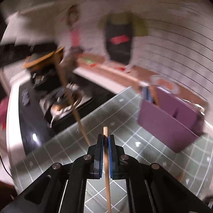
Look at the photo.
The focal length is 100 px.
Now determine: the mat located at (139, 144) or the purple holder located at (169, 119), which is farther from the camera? mat
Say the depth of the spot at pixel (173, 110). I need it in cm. 24.8
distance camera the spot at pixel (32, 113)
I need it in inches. 13.7
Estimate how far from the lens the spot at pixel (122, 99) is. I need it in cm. 38.3
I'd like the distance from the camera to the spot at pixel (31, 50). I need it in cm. 9.0
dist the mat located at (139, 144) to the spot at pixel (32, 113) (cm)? 43.0
